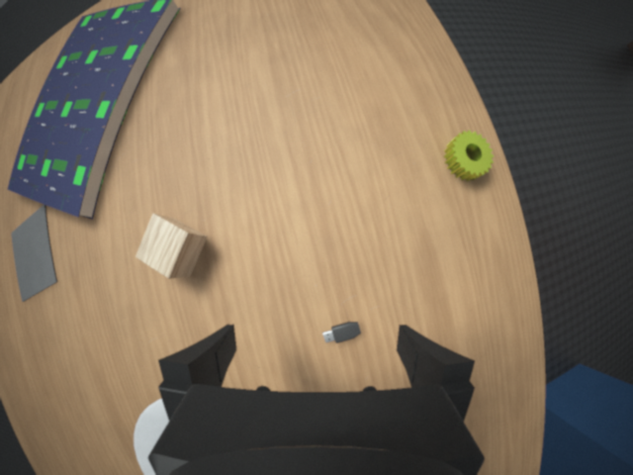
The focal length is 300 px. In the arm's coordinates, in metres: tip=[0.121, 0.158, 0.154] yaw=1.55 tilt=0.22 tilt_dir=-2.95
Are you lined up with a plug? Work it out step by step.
Plug: at (342, 332)
Spot straight below the gripper: (320, 318)
Error right in the picture ≈ 0.015 m
Error up in the picture ≈ -0.009 m
Picture right, in the arm's axes = (cos(yaw), sin(yaw)) = (cos(1.55), sin(1.55)) = (0.021, 1.000)
Picture up, in the arm's axes = (-sin(yaw), cos(yaw)) = (-1.000, 0.021)
Move = error right × picture right + error up × picture up = 0.015 × (0.021, 1.000) + (-0.009) × (-1.000, 0.021) = (0.009, 0.015) m
Target = tip + move = (0.121, 0.158) + (0.009, 0.015) = (0.130, 0.173) m
Distance to move = √(0.009² + 0.015²) = 0.017 m
Lined up (within 0.02 m)? 0.017 < 0.02, so yes
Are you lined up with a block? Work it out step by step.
Block: at (170, 246)
Spot straight below the gripper: (320, 318)
Error right in the picture ≈ -0.099 m
Error up in the picture ≈ 0.050 m
Picture right, in the arm's axes = (cos(yaw), sin(yaw)) = (cos(1.55), sin(1.55)) = (0.021, 1.000)
Picture up, in the arm's axes = (-sin(yaw), cos(yaw)) = (-1.000, 0.021)
Move = error right × picture right + error up × picture up = -0.099 × (0.021, 1.000) + 0.050 × (-1.000, 0.021) = (-0.052, -0.098) m
Target = tip + move = (0.121, 0.158) + (-0.052, -0.098) = (0.069, 0.060) m
Distance to move = √((-0.052)² + (-0.098)²) = 0.111 m
Lined up (within 0.02 m)? 0.111 ≥ 0.02, so no
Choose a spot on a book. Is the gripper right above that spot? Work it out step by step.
Book: at (87, 105)
Spot straight below the gripper: (320, 318)
Error right in the picture ≈ -0.228 m
Error up in the picture ≈ 0.187 m
Picture right, in the arm's axes = (cos(yaw), sin(yaw)) = (cos(1.55), sin(1.55)) = (0.021, 1.000)
Picture up, in the arm's axes = (-sin(yaw), cos(yaw)) = (-1.000, 0.021)
Move = error right × picture right + error up × picture up = -0.228 × (0.021, 1.000) + 0.187 × (-1.000, 0.021) = (-0.192, -0.224) m
Target = tip + move = (0.121, 0.158) + (-0.192, -0.224) = (-0.071, -0.066) m
Distance to move = √((-0.192)² + (-0.224)²) = 0.295 m
Lined up (within 0.02 m)? 0.295 ≥ 0.02, so no
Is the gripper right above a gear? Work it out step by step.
Gear: at (475, 153)
Spot straight below the gripper: (320, 318)
Error right in the picture ≈ 0.119 m
Error up in the picture ≈ 0.123 m
Picture right, in the arm's axes = (cos(yaw), sin(yaw)) = (cos(1.55), sin(1.55)) = (0.021, 1.000)
Picture up, in the arm's axes = (-sin(yaw), cos(yaw)) = (-1.000, 0.021)
Move = error right × picture right + error up × picture up = 0.119 × (0.021, 1.000) + 0.123 × (-1.000, 0.021) = (-0.121, 0.122) m
Target = tip + move = (0.121, 0.158) + (-0.121, 0.122) = (0.000, 0.280) m
Distance to move = √((-0.121)² + 0.122²) = 0.172 m
Lined up (within 0.02 m)? 0.172 ≥ 0.02, so no
